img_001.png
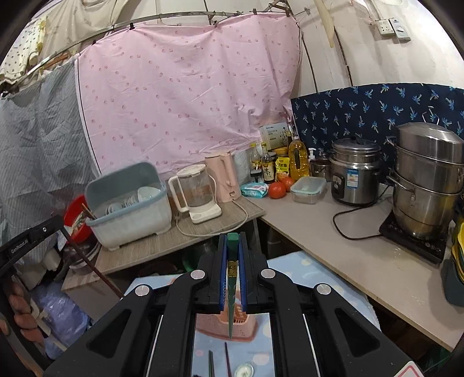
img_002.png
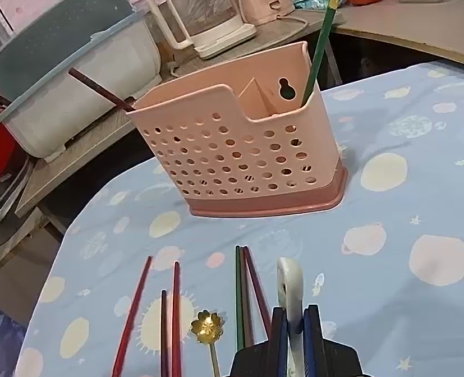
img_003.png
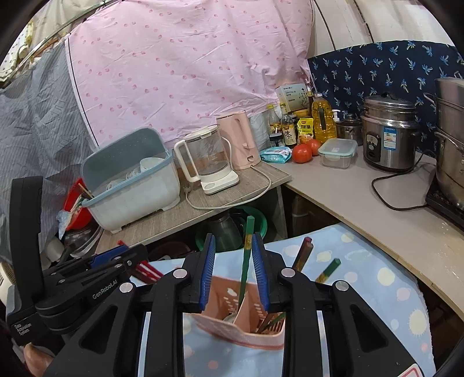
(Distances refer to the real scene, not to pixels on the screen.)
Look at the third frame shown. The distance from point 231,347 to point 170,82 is 94.2 centimeters.
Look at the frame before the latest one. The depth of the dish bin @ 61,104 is 68.5 centimeters.
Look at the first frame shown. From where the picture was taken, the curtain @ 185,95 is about 83.1 centimeters away.
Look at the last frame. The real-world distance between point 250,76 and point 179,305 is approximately 100.4 centimeters.
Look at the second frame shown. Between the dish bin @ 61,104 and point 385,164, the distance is 65.9 centimeters.
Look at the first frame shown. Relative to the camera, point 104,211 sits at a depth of 75.2 centimeters.
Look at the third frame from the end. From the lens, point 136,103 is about 73.2 centimeters away.
